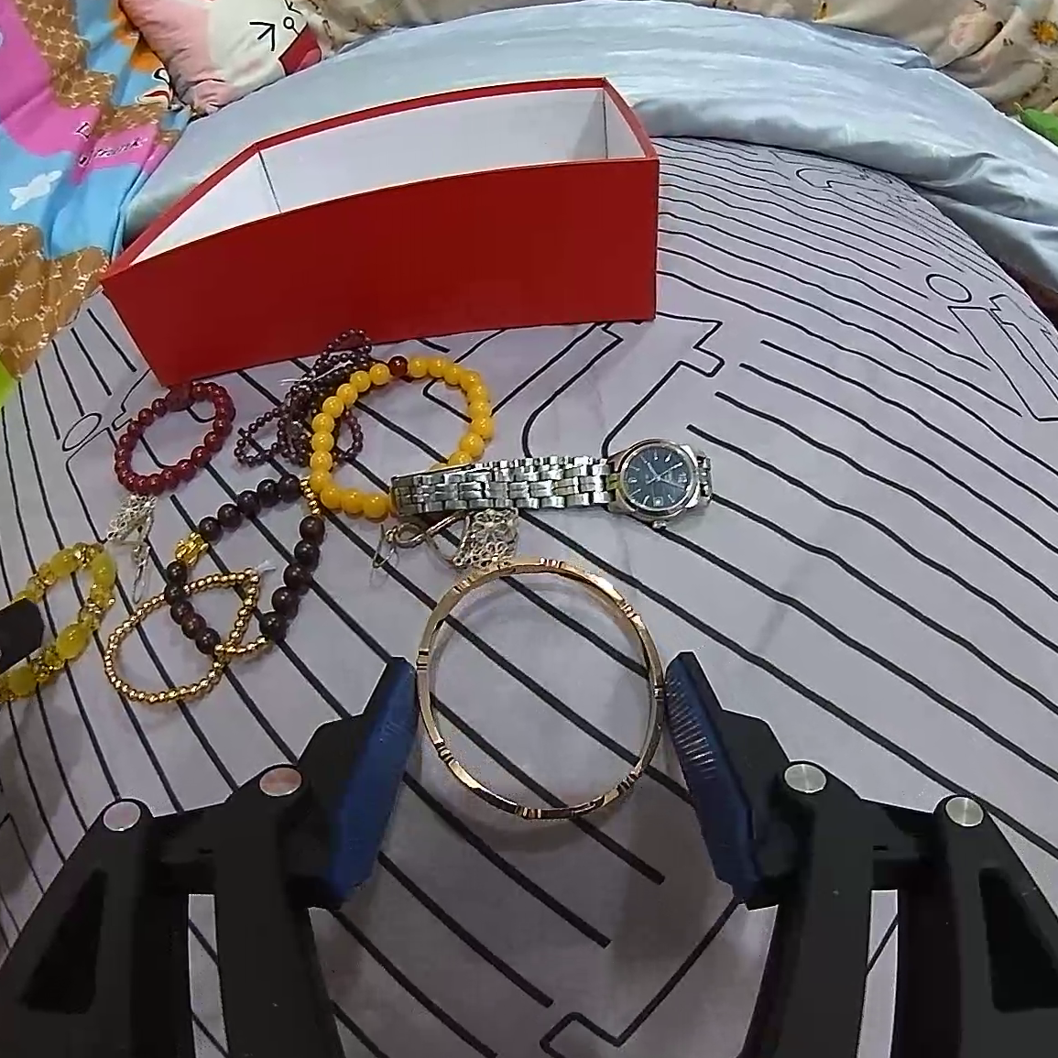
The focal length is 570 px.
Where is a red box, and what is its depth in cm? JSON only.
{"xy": [506, 206], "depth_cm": 16.5}
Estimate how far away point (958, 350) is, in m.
0.185
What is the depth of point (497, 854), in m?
0.111
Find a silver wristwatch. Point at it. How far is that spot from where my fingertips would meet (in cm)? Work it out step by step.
Where the fingertips would meet: at (547, 687), depth ≈ 12.9 cm
Silver wristwatch: at (659, 479), depth ≈ 15.6 cm
Ahead = object depth − fingertip depth = 15.6 − 12.9 = 2.7 cm
Right of the fingertips ≈ 3.1 cm
Down from the fingertips ≈ -5.1 cm
Total distance = √(ahead² + right² + down²) = √(2.7² + 3.1² + (-5.1)²) = 6.6 cm
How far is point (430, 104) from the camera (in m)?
0.268
